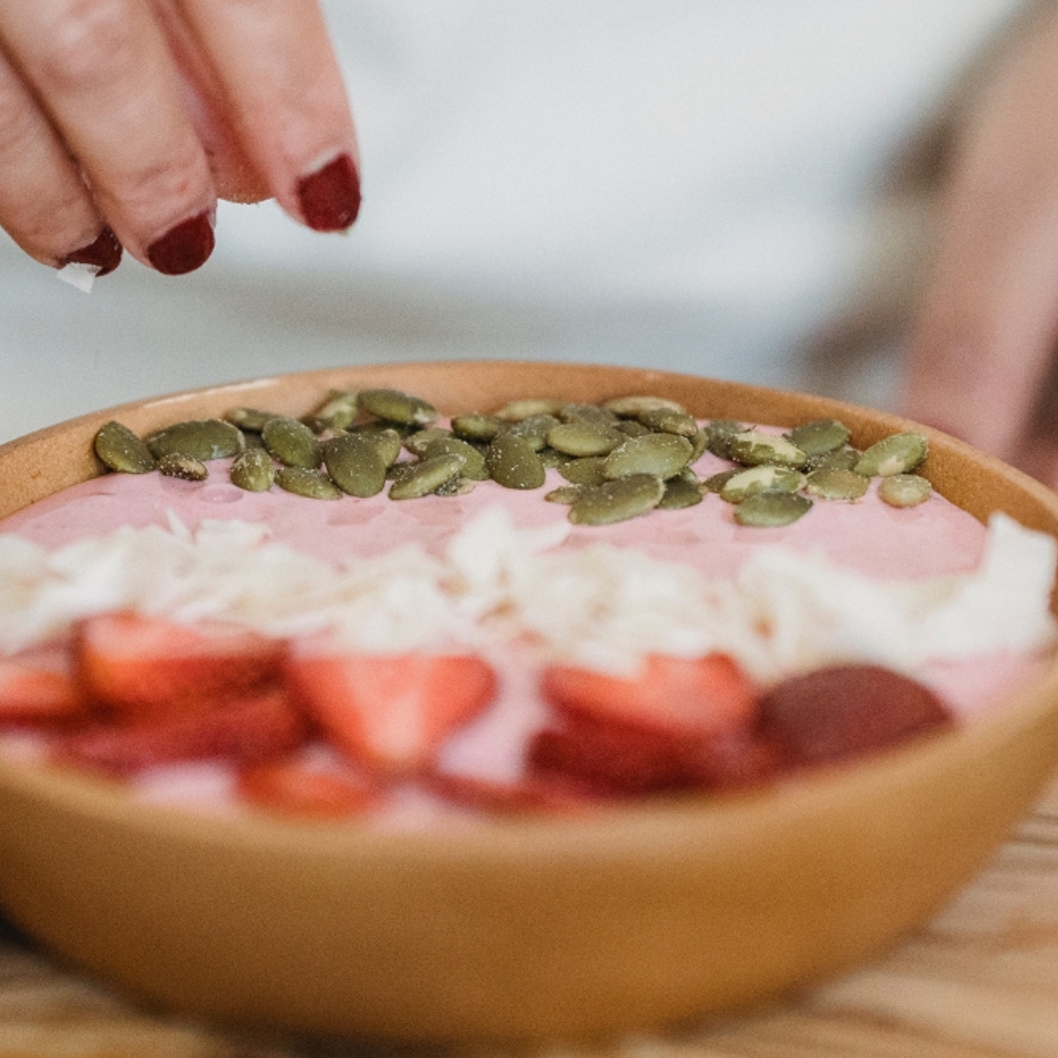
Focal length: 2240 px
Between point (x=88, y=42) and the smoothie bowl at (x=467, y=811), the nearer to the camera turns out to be the smoothie bowl at (x=467, y=811).
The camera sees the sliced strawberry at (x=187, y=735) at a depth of 28.6 cm.
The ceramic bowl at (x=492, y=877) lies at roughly 25.5 cm from the camera.
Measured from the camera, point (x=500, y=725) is 29.2 cm away.
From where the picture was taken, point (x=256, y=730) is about 28.8 cm away.
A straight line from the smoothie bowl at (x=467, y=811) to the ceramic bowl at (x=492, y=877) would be 2.0 cm long.
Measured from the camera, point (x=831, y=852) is 26.7 cm away.
